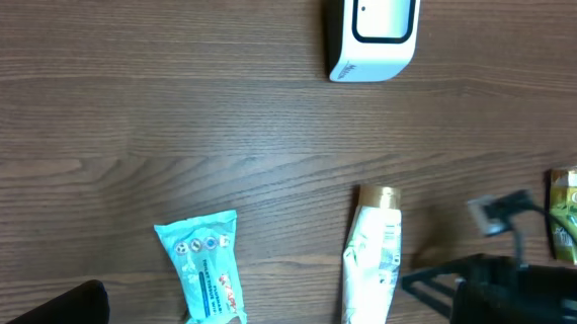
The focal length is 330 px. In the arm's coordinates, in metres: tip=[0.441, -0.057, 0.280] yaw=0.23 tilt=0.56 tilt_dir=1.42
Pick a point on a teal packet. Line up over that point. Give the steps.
Teal packet: pixel (197, 238)
Spot straight below the gripper: (217, 228)
Error right in the image ≈ -0.021 m
Error up in the image ≈ -0.011 m
Image right, in the arm's axes = (cos(yaw), sin(yaw)) = (cos(0.23), sin(0.23)) = (0.974, 0.228)
Image up, in the arm's axes = (-sin(yaw), cos(yaw)) = (-0.228, 0.974)
Move = error right · image right + error up · image up = -0.021 · (0.974, 0.228) + (-0.011) · (-0.228, 0.974) = (-0.018, -0.016) m
New position = tip + move = (0.441, -0.057) + (-0.018, -0.016) = (0.423, -0.073) m
Distance to move = √((-0.018)² + (-0.016)²) = 0.024 m
Lined up before the move (within 0.02 m)? 0.024 ≥ 0.02, so no
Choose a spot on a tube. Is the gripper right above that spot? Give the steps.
Tube: pixel (373, 248)
Spot straight below the gripper: (217, 228)
Error right in the image ≈ 0.182 m
Error up in the image ≈ -0.025 m
Image right, in the arm's axes = (cos(yaw), sin(yaw)) = (cos(0.23), sin(0.23)) = (0.974, 0.228)
Image up, in the arm's axes = (-sin(yaw), cos(yaw)) = (-0.228, 0.974)
Move = error right · image right + error up · image up = 0.182 · (0.974, 0.228) + (-0.025) · (-0.228, 0.974) = (0.183, 0.017) m
New position = tip + move = (0.441, -0.057) + (0.183, 0.017) = (0.624, -0.040) m
Distance to move = √(0.183² + 0.017²) = 0.184 m
Lined up (within 0.02 m)? 0.184 ≥ 0.02, so no
